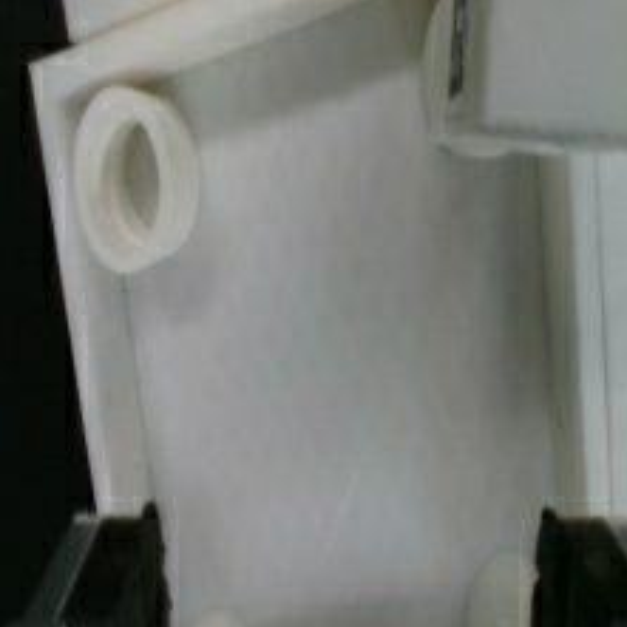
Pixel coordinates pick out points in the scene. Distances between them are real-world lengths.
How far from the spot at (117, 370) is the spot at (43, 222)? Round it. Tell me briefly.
Best guess: 0.05 m.
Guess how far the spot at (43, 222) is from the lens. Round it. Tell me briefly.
Roughly 0.18 m.
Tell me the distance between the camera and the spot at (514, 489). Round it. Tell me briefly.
Around 0.16 m.
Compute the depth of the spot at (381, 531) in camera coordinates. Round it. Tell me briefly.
Depth: 0.17 m.
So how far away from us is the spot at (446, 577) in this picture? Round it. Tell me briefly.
0.17 m from the camera.
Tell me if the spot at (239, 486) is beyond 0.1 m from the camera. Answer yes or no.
yes
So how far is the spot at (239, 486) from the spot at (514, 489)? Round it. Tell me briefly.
Roughly 0.10 m in a straight line.
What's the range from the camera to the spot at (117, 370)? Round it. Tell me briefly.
Maybe 0.17 m.
